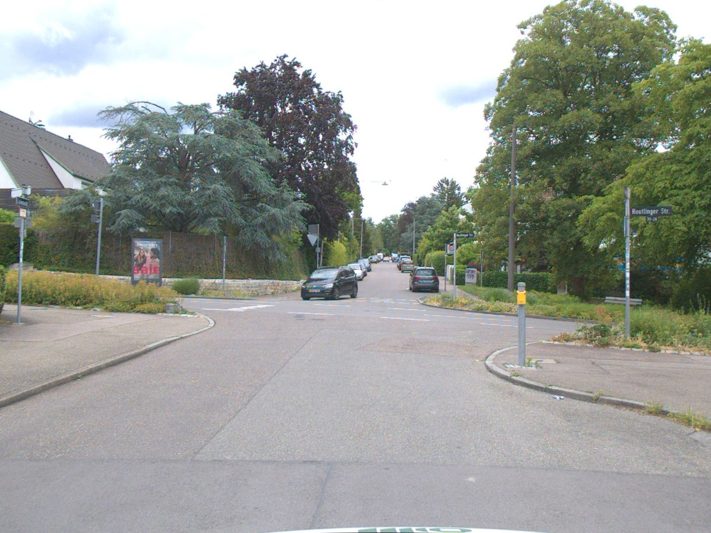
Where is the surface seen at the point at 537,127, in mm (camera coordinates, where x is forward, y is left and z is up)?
(39632, -10105, 7395)

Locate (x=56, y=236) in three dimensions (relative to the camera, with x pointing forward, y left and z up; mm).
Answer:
(37565, 15443, 1508)

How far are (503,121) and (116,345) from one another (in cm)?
3368

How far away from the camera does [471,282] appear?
52.3 meters

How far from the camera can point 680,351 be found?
46.9 ft

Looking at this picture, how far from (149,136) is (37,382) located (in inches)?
1141

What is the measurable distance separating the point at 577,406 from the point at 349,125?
5085cm

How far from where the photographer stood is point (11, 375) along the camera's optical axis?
9380 mm

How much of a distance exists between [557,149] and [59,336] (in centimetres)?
3450

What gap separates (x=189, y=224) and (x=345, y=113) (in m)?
21.9

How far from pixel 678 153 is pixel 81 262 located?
95.1 ft

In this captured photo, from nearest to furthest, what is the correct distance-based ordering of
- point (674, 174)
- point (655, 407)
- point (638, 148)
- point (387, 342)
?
1. point (655, 407)
2. point (387, 342)
3. point (674, 174)
4. point (638, 148)

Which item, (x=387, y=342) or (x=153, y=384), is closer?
(x=153, y=384)

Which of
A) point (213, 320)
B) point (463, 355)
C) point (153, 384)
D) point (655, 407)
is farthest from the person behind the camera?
point (213, 320)

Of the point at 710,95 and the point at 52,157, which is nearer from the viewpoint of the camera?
the point at 710,95

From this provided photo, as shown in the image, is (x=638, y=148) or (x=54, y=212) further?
(x=638, y=148)

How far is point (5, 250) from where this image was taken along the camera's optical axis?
3661 centimetres

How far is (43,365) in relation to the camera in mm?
10423

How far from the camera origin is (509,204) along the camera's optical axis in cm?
3899

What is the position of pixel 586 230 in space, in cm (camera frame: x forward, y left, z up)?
(3673, -1196, 176)

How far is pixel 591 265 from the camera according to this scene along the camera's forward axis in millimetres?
38476

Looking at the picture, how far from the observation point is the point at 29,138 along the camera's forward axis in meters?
54.2

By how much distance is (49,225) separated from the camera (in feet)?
120
